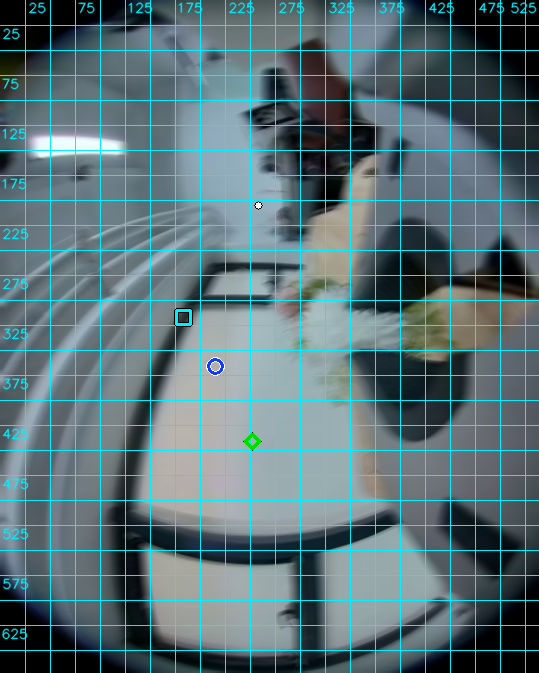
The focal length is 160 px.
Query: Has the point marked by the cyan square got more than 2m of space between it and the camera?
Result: No.
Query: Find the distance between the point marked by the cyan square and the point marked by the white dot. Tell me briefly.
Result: Roughly 2.291m in a straight line.
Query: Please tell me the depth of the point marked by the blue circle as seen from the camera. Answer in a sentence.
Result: It's 1.035m away.
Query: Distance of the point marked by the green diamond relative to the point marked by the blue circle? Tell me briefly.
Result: approx 0.532m
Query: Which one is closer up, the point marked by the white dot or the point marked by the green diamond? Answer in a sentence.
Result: The point marked by the green diamond is closer to the camera.
